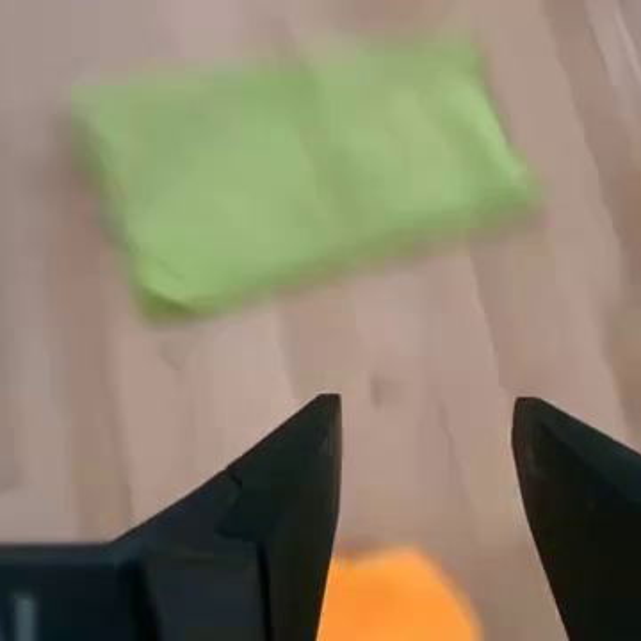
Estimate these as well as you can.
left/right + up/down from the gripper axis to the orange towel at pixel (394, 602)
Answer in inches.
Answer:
Left by 0.2 in; down by 7.4 in
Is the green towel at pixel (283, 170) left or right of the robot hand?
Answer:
Left
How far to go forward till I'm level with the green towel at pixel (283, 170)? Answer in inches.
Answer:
About 12.1 in
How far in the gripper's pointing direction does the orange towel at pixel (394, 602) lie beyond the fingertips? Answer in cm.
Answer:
About 13.6 cm
